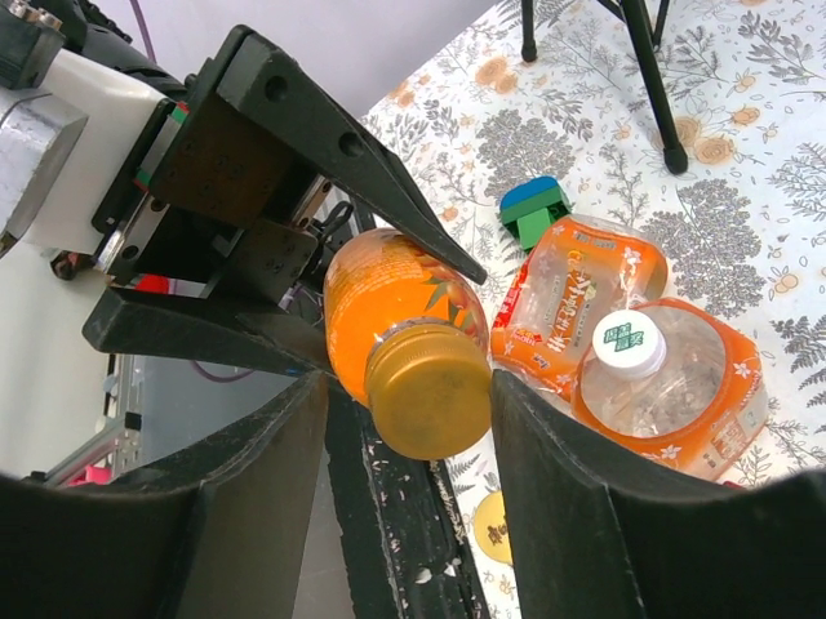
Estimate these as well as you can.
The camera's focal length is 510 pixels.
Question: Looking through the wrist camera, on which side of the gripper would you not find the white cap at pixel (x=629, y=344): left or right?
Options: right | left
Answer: left

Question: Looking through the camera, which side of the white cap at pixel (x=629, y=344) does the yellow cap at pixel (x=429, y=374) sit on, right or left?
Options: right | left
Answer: left

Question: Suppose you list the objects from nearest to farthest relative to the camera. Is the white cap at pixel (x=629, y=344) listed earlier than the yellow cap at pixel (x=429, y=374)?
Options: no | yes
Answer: no

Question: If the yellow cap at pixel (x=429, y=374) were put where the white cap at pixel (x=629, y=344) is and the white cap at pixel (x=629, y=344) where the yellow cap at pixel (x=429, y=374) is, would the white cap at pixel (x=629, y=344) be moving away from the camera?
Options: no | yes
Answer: no

